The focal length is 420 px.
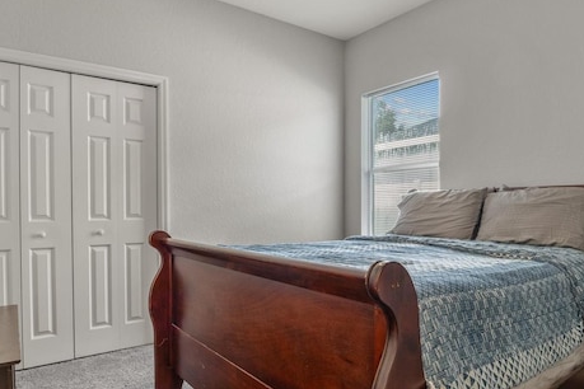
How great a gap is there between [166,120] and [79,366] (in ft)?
5.76

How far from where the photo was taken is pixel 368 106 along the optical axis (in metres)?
4.03

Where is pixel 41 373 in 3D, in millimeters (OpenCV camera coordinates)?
(-1508, 1080, 2536)

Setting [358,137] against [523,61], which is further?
[358,137]

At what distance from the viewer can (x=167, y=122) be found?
316 centimetres

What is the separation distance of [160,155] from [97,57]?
755mm

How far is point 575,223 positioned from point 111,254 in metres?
2.85

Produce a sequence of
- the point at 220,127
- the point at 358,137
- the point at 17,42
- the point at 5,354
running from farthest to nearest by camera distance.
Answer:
the point at 358,137 → the point at 220,127 → the point at 17,42 → the point at 5,354

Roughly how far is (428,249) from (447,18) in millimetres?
2017

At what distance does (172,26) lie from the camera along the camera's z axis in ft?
10.6

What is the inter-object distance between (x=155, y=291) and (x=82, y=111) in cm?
150

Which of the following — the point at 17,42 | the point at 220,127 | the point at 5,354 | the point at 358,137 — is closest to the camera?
the point at 5,354

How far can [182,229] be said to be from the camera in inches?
126

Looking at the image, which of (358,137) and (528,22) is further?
(358,137)

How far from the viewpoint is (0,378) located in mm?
1288

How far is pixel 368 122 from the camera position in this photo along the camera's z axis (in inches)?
159

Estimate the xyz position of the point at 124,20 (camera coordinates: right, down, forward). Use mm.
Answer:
(-1163, -1201, 3021)

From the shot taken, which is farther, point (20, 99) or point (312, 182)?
point (312, 182)

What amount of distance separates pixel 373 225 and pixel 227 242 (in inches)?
55.4

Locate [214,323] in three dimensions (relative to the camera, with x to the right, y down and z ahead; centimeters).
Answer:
(-31, 53, 170)

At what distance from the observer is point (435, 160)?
3.37 m

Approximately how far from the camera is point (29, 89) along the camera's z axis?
271 centimetres

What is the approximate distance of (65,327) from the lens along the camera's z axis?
277 cm
